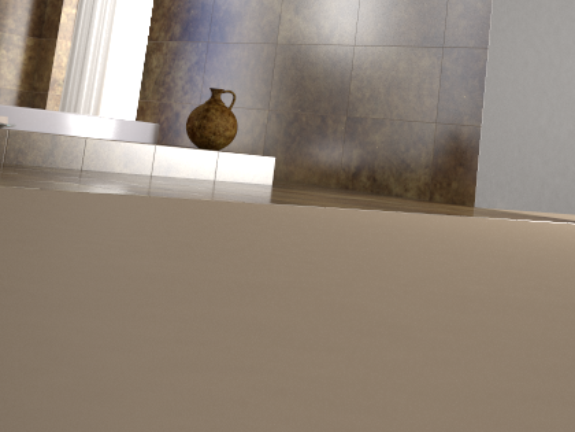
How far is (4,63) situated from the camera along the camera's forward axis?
8004mm

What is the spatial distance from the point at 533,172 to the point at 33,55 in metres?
3.87

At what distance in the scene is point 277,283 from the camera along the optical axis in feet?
5.04

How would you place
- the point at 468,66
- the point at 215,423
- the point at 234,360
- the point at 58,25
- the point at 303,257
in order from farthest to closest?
1. the point at 58,25
2. the point at 468,66
3. the point at 303,257
4. the point at 234,360
5. the point at 215,423

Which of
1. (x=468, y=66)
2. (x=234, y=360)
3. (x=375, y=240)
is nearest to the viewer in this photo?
(x=234, y=360)

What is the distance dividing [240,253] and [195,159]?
323 cm

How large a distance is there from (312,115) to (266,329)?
5103 millimetres

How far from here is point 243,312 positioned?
125 cm

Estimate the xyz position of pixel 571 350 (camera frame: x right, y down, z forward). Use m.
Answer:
(0.28, 0.13, 1.21)

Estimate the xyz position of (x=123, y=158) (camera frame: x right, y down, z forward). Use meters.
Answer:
(-0.65, -0.23, 4.86)

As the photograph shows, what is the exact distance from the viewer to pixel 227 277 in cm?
154

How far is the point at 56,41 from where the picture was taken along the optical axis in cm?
801

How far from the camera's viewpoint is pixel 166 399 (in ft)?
2.65

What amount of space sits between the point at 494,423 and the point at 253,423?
172 millimetres

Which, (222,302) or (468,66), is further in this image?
(468,66)

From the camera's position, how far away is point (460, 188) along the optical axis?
18.0ft

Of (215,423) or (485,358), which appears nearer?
(215,423)

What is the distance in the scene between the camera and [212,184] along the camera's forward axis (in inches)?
185

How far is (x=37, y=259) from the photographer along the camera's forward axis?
1.52 metres

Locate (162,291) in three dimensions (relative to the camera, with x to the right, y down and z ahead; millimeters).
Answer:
(-132, 75, 1340)

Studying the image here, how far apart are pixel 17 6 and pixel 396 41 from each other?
326 cm

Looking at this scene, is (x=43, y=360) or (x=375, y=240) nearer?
(x=43, y=360)

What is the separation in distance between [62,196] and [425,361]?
1.93 meters
